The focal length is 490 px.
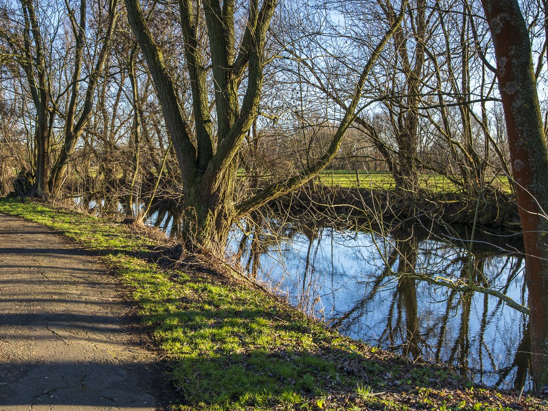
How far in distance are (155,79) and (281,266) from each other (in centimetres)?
549

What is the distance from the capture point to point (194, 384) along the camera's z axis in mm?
4828

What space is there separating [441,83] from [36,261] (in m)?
8.34

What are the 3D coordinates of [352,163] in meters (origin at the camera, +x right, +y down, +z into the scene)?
(1.64, -0.90, 10.74)

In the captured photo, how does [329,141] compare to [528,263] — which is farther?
[329,141]

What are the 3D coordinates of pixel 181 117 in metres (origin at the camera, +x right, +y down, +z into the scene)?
(-1.91, -1.80, 9.74)

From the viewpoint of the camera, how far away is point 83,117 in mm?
16448

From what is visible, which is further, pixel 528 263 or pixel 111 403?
pixel 528 263

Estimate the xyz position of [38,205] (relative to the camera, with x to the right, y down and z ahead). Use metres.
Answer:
(-8.15, 0.00, 15.92)

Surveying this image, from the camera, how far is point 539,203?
18.7ft

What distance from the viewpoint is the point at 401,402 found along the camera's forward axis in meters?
4.83

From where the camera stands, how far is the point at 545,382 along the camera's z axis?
595cm

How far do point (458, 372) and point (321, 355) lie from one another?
180 cm

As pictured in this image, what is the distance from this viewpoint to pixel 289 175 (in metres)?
10.9

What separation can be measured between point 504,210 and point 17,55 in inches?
661

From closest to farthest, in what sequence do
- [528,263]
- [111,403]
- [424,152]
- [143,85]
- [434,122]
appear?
[111,403] < [528,263] < [434,122] < [424,152] < [143,85]

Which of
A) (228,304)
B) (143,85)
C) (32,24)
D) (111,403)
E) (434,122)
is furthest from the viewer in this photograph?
(143,85)

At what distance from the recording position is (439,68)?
363 inches

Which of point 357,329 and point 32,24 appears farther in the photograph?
point 32,24

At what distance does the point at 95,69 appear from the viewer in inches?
629

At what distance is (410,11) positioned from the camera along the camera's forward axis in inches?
392

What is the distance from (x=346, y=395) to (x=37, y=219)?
1116cm

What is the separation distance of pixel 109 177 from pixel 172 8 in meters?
7.04
